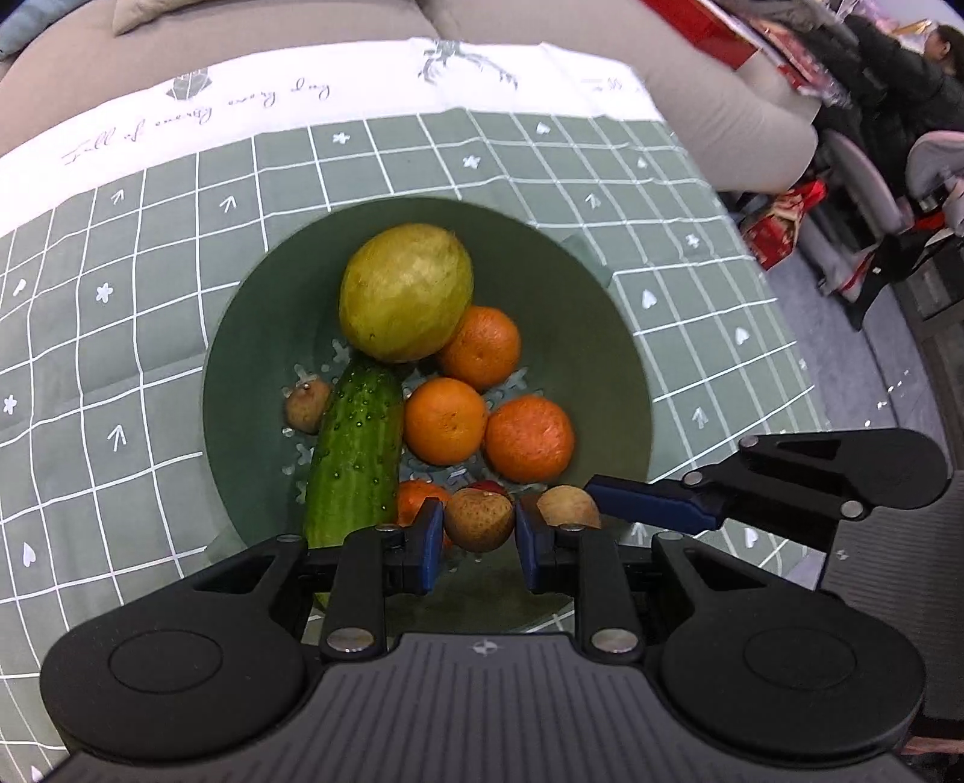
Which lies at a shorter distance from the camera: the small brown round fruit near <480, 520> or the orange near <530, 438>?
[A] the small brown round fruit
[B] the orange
A
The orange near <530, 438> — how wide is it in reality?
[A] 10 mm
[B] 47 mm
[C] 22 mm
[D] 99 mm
B
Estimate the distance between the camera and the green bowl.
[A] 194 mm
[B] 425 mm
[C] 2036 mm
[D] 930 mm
A
